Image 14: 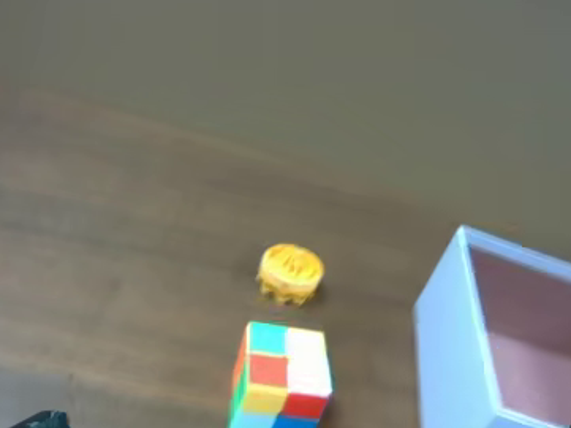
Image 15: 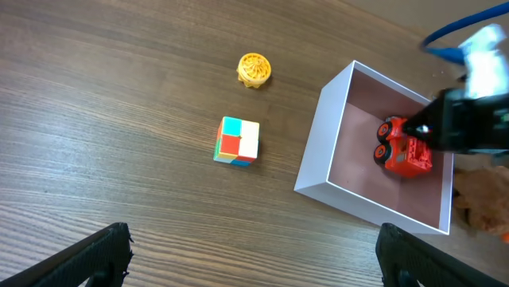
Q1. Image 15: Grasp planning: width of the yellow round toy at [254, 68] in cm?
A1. Roughly 5.0cm.

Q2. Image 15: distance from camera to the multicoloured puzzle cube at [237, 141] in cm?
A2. Looks like 33.1cm.

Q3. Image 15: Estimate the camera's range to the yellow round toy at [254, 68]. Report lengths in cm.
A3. The yellow round toy at [254, 68] sits about 40.0cm away.

